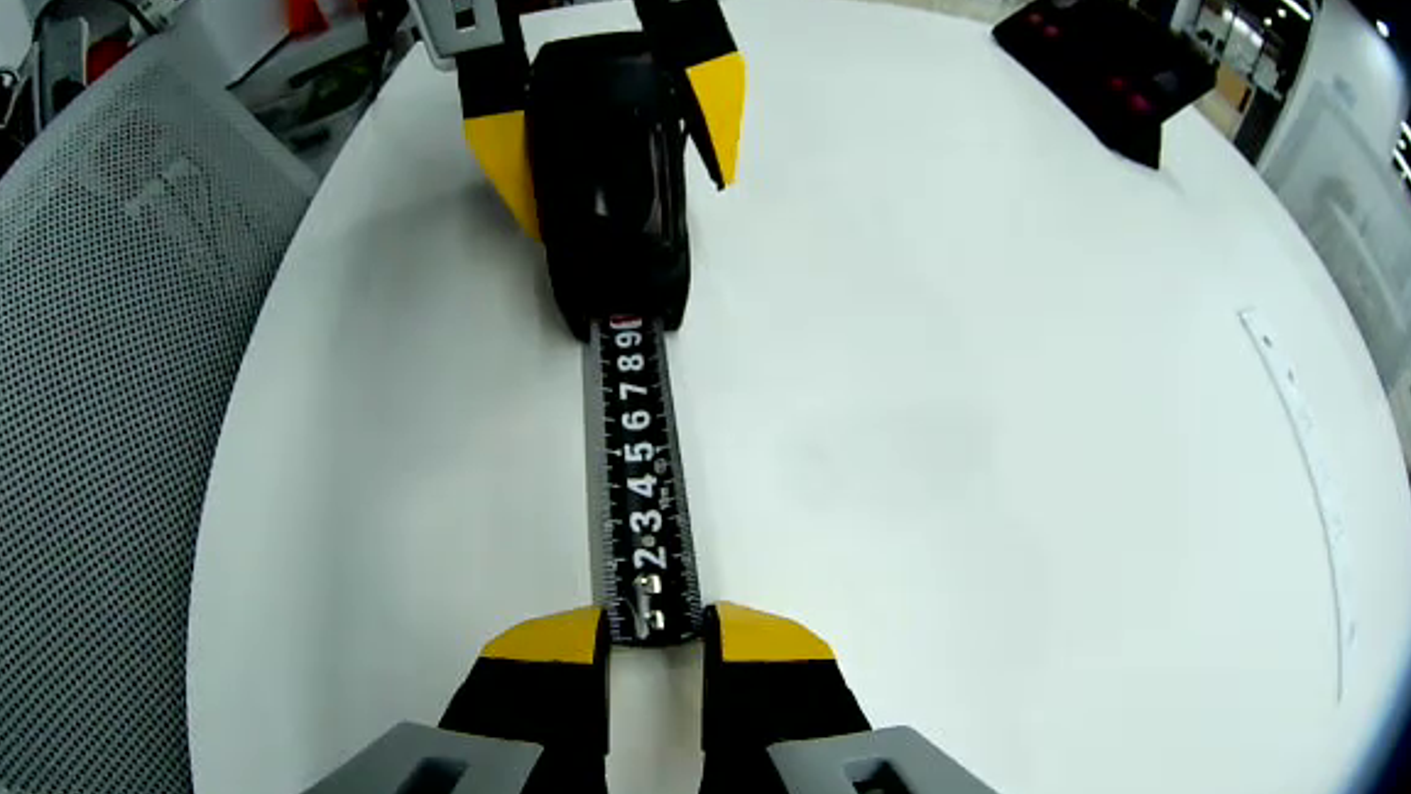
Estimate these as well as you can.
1. Tell me if the tape measure would slide into a 0.013 metres opening without touching the sides.
No
